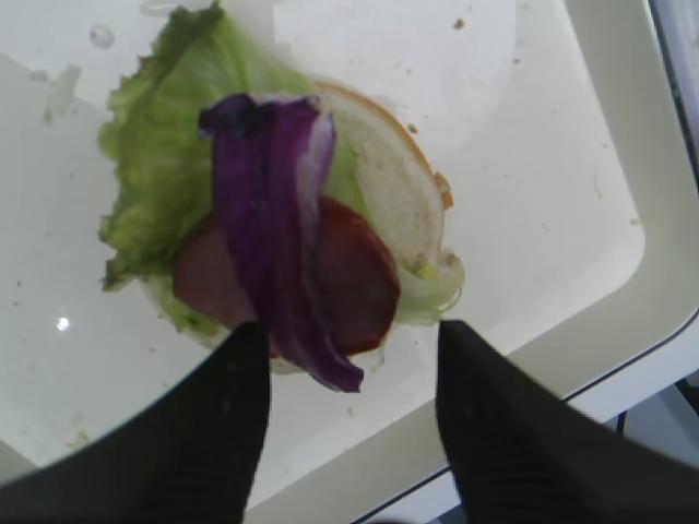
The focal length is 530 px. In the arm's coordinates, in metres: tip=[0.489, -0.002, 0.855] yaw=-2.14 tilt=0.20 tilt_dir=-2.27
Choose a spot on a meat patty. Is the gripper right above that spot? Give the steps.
Meat patty: pixel (355, 266)
Where the gripper would land: (339, 316)
Offset right in the picture ≈ 0.004 m
Offset up in the picture ≈ 0.014 m
Picture right, in the arm's axes = (cos(yaw), sin(yaw)) = (cos(-2.14), sin(-2.14)) = (-0.539, -0.842)
Picture up, in the arm's axes = (-sin(yaw), cos(yaw)) = (0.842, -0.539)
Move = offset right × picture right + offset up × picture up = 0.004 × (-0.539, -0.842) + 0.014 × (0.842, -0.539) = (0.010, -0.011) m
Goal = tip + move = (0.489, -0.002) + (0.010, -0.011) = (0.499, -0.013) m
Length of the move = √(0.010² + (-0.011)²) = 0.015 m
Lined up (within 0.02 m)? 0.015 < 0.02, so yes
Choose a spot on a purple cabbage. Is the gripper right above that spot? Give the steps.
Purple cabbage: pixel (273, 141)
Where the gripper would land: (339, 316)
Offset right in the picture ≈ -0.014 m
Offset up in the picture ≈ 0.048 m
Picture right, in the arm's axes = (cos(yaw), sin(yaw)) = (cos(-2.14), sin(-2.14)) = (-0.539, -0.842)
Picture up, in the arm's axes = (-sin(yaw), cos(yaw)) = (0.842, -0.539)
Move = offset right × picture right + offset up × picture up = -0.014 × (-0.539, -0.842) + 0.048 × (0.842, -0.539) = (0.048, -0.014) m
Goal = tip + move = (0.489, -0.002) + (0.048, -0.014) = (0.537, -0.016) m
Length of the move = √(0.048² + (-0.014)²) = 0.050 m
Lined up (within 0.02 m)? 0.050 ≥ 0.02, so no
